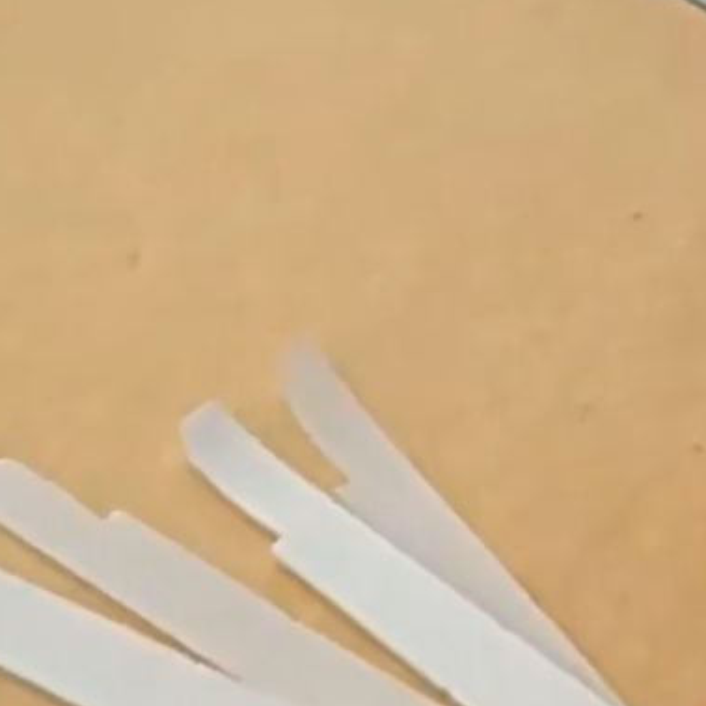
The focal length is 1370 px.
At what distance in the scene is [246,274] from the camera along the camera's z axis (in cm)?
53.3

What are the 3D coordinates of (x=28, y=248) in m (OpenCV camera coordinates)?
(-0.128, -0.042, 0.558)

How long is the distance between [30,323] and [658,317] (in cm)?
23.5

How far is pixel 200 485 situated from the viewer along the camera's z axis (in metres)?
0.47

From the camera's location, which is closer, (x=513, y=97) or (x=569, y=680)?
(x=569, y=680)

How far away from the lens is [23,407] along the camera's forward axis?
0.50 m

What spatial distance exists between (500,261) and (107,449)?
15.9 cm

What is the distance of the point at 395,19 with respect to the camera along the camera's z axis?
622 millimetres

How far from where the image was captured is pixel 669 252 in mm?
510

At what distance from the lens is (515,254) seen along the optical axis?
1.718 ft

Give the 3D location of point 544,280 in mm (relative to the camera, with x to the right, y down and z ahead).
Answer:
(72, -27, 512)

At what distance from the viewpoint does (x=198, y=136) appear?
588 mm

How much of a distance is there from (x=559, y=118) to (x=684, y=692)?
258mm

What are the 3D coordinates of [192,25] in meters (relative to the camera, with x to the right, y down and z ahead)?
(-0.074, -0.151, 0.625)

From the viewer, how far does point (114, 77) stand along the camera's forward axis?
60.8 cm

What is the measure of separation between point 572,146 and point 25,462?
0.811ft

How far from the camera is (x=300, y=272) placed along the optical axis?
20.91 inches

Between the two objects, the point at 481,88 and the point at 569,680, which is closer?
the point at 569,680

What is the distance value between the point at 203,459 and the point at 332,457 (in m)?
0.04
